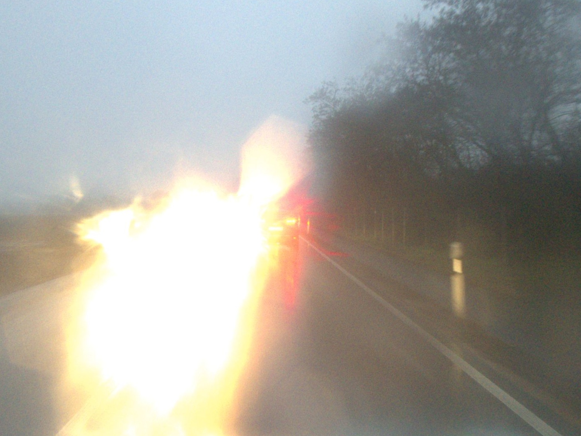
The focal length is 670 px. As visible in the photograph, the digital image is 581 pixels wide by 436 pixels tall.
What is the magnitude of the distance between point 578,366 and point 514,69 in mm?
17379

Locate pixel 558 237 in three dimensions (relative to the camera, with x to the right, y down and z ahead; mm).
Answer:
(7875, 548, 19698)

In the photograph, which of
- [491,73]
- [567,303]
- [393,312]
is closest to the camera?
[393,312]

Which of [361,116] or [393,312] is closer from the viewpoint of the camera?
[393,312]

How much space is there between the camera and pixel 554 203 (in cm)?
2209

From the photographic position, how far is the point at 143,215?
1792cm

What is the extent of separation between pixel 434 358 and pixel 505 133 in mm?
17497

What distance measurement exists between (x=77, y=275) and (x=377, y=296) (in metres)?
8.25

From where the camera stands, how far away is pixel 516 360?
740 centimetres

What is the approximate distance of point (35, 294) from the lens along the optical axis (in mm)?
13822

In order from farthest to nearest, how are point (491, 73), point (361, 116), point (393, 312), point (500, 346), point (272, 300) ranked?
point (361, 116) → point (272, 300) → point (491, 73) → point (393, 312) → point (500, 346)

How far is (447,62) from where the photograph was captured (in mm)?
23281

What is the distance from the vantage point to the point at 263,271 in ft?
78.6

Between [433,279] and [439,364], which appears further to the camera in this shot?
[433,279]

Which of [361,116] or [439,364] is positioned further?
[361,116]

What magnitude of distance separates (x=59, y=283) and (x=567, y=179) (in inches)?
674

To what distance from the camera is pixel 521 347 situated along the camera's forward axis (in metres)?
8.34

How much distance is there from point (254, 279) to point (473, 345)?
1601cm

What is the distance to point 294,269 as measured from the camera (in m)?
24.0

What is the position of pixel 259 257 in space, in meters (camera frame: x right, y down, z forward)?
(-1.13, 1.35, 23.99)

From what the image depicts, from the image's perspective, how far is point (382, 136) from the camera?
30392 mm

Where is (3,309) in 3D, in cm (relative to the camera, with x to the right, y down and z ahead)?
(-497, 152, 1157)

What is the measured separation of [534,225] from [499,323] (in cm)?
1441
